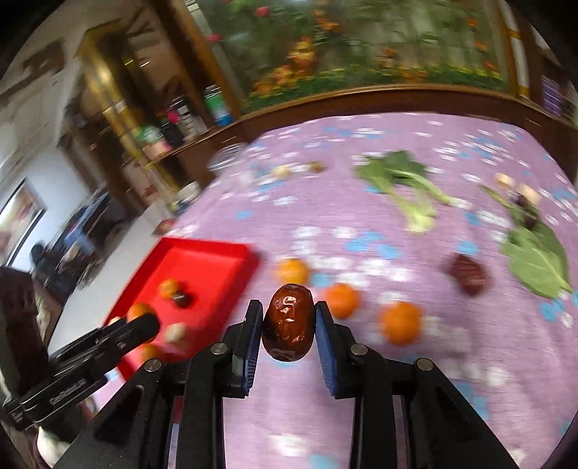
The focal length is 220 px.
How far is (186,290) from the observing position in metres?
0.30

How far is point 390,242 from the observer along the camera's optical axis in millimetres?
230

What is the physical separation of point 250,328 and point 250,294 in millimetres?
165

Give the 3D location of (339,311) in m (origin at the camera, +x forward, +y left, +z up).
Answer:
(0.185, -0.047, -0.055)

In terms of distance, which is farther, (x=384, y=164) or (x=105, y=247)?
(x=105, y=247)

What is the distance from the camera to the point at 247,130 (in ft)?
4.40

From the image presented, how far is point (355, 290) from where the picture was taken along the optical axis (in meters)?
0.21

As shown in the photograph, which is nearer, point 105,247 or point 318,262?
point 318,262

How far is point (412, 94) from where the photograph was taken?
793 mm

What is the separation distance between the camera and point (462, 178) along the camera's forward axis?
0.826ft

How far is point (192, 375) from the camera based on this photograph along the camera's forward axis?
6.0 centimetres

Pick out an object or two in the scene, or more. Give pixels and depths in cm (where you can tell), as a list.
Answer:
- glossy red-brown date (287, 322): 10.5 cm
- loose date (469, 274): 14.7 cm
- green leaf (538, 263)
- leafy stalk (401, 180): 28.5 cm

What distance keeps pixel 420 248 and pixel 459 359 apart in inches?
4.99

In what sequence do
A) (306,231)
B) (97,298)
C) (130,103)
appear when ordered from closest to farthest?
1. (306,231)
2. (130,103)
3. (97,298)

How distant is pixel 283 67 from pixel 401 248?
4.269 feet

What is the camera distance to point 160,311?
29.1 cm

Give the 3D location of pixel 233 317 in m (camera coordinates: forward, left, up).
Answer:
(0.241, 0.060, -0.079)

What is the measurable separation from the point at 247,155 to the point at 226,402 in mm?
578
